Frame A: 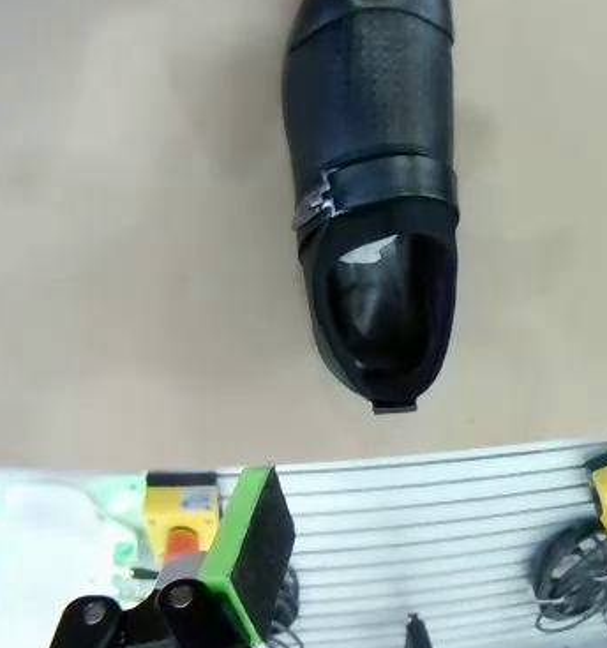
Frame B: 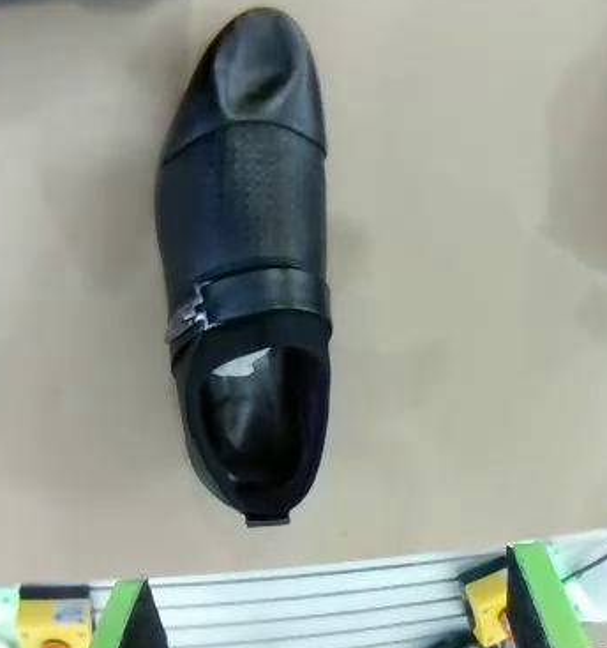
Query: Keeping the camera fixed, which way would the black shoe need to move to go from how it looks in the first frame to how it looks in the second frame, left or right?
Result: left
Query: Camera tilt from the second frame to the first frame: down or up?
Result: down
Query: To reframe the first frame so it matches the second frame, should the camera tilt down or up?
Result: up
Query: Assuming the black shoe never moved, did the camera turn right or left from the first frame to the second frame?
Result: right
